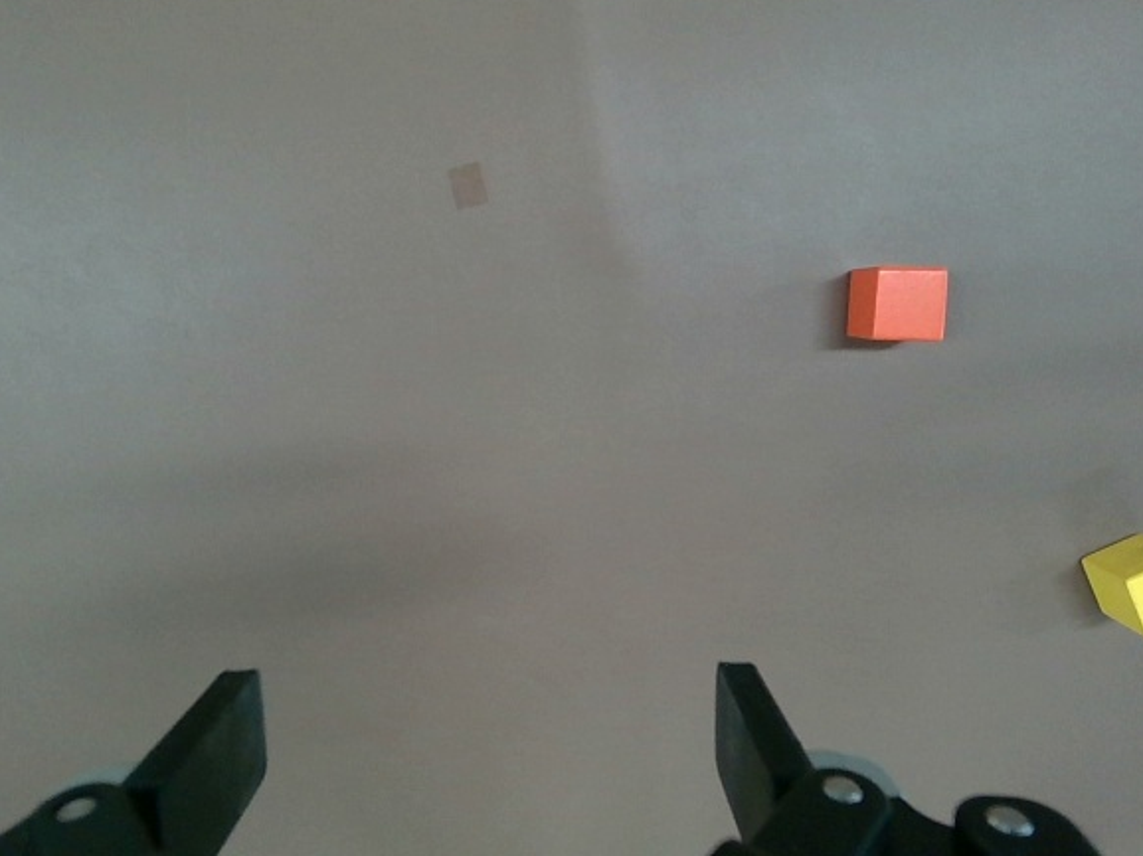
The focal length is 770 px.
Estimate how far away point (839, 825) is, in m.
0.097
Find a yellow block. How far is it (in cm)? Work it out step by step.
Pixel: (1126, 574)
Opposite edges: (1125, 538), (1125, 625)
Span in the image = 625 - 538 = 87 px
True span ≈ 6.4 cm
Depth = focal length × true span / span in the image = 770 × 6.4 / 87 = 56.6 cm
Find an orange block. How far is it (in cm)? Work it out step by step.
Pixel: (898, 303)
Opposite edges: (895, 341), (899, 266)
Span in the image = √((899 - 895)² + (341 - 266)²) = 75 px
True span ≈ 5.0 cm
Depth = focal length × true span / span in the image = 770 × 5.0 / 75 = 51.3 cm
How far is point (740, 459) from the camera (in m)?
0.573
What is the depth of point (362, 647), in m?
0.592
